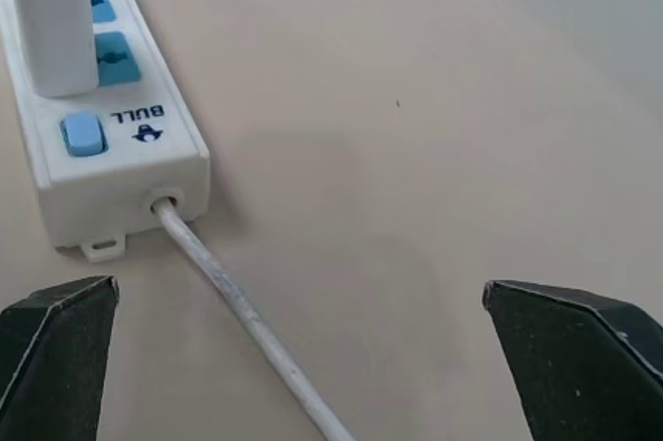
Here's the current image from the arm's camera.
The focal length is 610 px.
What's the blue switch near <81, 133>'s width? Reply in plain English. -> I'd estimate 1.2 cm.
